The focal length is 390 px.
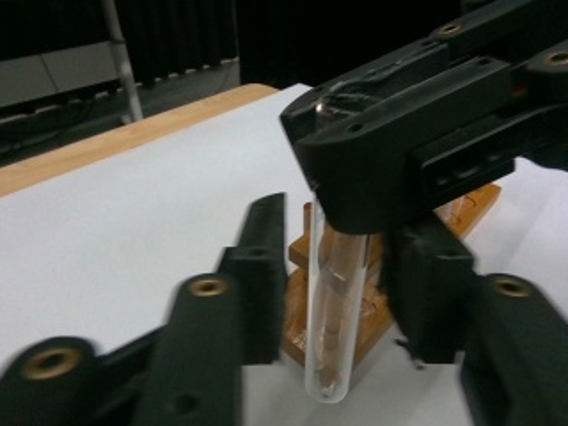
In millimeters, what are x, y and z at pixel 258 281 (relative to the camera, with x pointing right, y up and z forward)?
(-5, -14, 80)

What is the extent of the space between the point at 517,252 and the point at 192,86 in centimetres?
225.7

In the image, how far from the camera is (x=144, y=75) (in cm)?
220.7

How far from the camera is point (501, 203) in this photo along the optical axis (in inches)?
13.31

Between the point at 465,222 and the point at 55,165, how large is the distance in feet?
1.367

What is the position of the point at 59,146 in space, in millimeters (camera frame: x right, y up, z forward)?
(-980, 291, 1721)

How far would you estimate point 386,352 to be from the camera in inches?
8.84

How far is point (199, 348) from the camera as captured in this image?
0.195 feet

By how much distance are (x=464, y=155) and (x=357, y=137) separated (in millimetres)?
20

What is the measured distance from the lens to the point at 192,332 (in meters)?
0.063

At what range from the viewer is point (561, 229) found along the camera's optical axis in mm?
310

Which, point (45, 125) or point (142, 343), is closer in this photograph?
point (142, 343)

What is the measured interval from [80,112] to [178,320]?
222.6cm

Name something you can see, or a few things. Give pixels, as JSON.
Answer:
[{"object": "clear glass tube", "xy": [334, 300]}]

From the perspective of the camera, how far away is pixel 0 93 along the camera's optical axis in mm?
1453

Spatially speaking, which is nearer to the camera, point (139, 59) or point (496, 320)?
point (496, 320)

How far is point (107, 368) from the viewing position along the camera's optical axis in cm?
6.7

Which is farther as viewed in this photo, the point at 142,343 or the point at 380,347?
the point at 380,347
